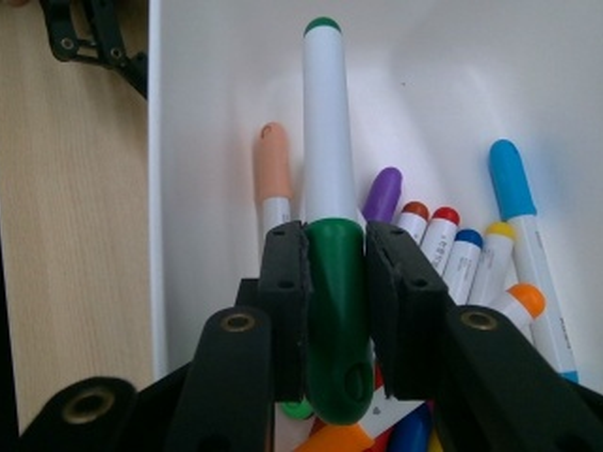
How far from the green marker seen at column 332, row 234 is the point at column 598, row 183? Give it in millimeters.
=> 175
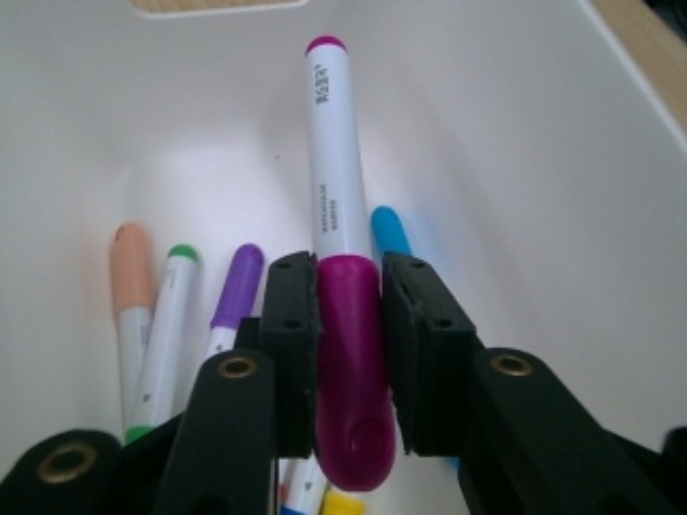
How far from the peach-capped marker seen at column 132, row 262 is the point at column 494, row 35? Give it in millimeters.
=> 181
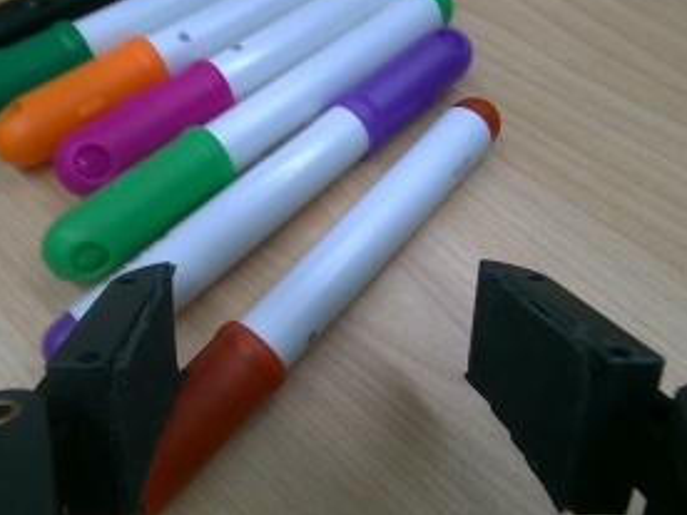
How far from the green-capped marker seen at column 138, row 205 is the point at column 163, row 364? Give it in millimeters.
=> 48
